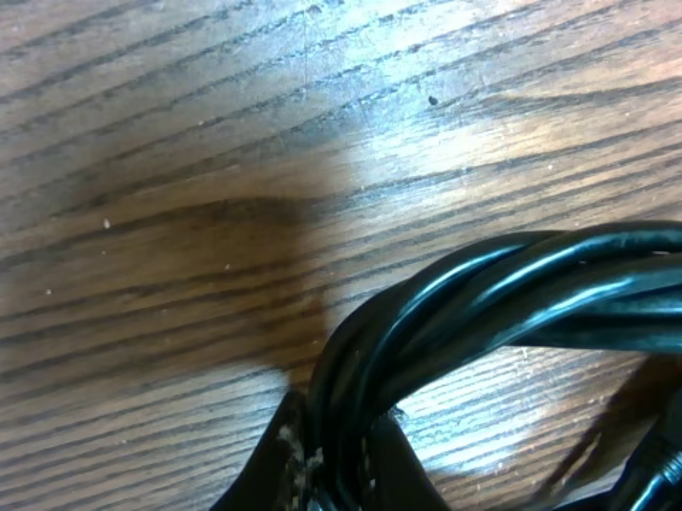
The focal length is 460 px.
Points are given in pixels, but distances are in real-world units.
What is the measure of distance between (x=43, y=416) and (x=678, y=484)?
149mm

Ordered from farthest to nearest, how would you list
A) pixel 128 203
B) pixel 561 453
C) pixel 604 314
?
pixel 561 453 > pixel 128 203 > pixel 604 314

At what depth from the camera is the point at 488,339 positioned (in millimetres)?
74

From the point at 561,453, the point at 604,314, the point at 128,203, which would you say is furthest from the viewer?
the point at 561,453

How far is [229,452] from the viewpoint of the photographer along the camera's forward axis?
0.371 feet

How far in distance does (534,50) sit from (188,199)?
0.084m

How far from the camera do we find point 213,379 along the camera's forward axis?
10.8cm

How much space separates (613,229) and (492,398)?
0.064 metres

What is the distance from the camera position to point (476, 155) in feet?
0.348

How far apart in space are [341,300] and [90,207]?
0.189ft

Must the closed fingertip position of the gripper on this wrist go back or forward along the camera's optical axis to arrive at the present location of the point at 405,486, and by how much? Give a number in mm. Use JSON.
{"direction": "back", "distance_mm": 36}

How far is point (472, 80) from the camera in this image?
10.2 centimetres

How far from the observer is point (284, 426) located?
3.02 inches

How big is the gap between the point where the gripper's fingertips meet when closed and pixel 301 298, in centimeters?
2.8

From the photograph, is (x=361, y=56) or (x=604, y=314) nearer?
(x=604, y=314)

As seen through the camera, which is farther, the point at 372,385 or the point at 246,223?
the point at 246,223

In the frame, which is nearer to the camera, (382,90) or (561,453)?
(382,90)

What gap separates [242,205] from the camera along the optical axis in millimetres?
101

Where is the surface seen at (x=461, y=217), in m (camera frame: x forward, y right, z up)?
(0.109, 0.028, 0.009)

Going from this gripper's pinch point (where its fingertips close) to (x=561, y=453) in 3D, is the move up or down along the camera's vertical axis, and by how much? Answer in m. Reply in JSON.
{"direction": "down", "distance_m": 0.022}

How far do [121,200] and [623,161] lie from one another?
11.7 cm

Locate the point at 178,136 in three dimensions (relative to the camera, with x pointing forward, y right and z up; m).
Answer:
(0.096, -0.034, 0.025)

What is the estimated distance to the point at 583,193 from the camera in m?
0.112

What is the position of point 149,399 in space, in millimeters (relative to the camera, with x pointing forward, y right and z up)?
(107, -44, -33)

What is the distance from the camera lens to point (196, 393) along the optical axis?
0.356 feet

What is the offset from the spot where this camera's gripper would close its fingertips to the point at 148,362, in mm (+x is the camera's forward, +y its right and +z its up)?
(10, -44, 10)
